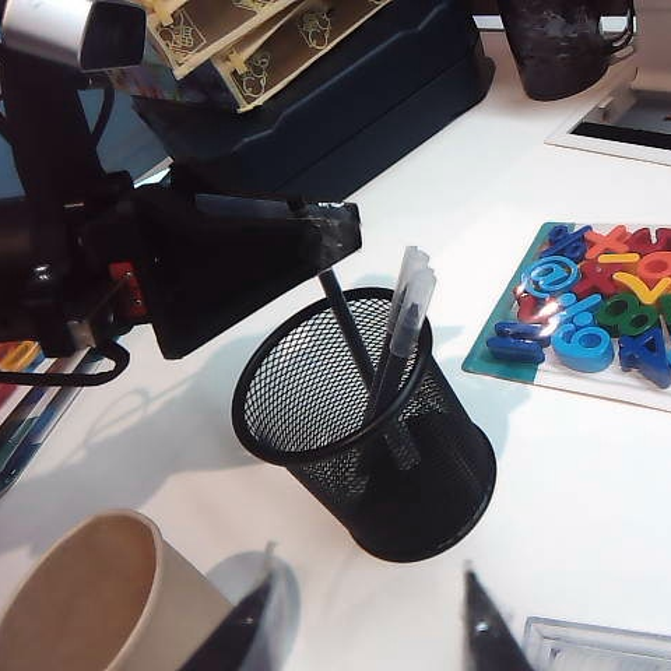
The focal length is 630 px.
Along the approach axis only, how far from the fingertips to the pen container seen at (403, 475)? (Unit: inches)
5.1
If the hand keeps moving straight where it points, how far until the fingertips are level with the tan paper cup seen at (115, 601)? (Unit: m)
0.109
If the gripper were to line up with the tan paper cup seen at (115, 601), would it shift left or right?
left
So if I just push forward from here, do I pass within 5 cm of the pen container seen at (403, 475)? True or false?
False
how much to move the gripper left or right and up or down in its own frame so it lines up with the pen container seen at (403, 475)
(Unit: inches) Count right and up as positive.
-0.2, -4.1
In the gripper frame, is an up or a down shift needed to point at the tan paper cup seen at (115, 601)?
down
